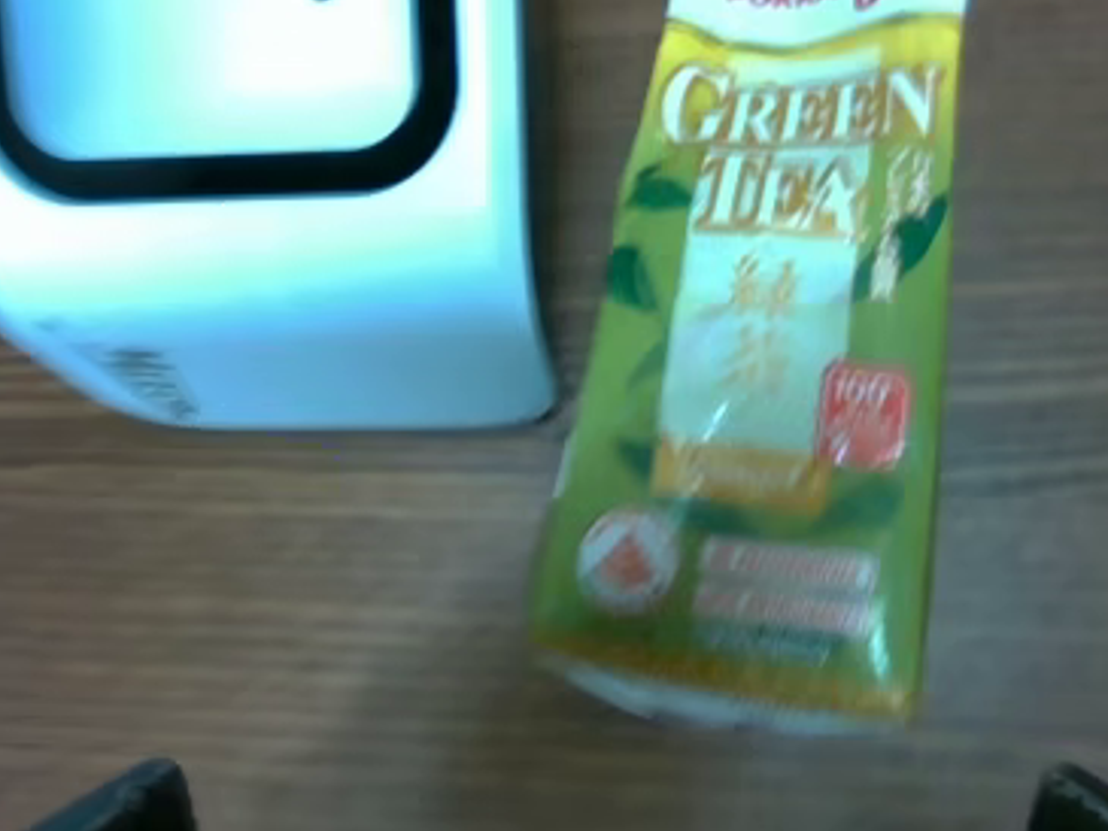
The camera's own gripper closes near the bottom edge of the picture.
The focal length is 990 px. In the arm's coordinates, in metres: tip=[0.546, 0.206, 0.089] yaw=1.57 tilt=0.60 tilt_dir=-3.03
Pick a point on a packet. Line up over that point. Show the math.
Packet: pixel (730, 577)
Spot straight below the gripper: (641, 721)
Gap right in the picture ~ 0.014 m
Gap up in the picture ~ 0.025 m
Picture right, in the arm's axes = (cos(yaw), sin(yaw)) = (cos(1.57), sin(1.57)) = (0.001, 1.000)
Picture up, in the arm's axes = (-sin(yaw), cos(yaw)) = (-1.000, 0.001)
Move = gap right * picture right + gap up * picture up = 0.014 * (0.001, 1.000) + 0.025 * (-1.000, 0.001) = (-0.025, 0.014) m
New position = tip + move = (0.546, 0.206) + (-0.025, 0.014) = (0.521, 0.220) m
Distance to move = sqrt((-0.025)**2 + 0.014**2) = 0.029 m
Lined up before the move (within 0.02 m)? 0.029 >= 0.02, so no
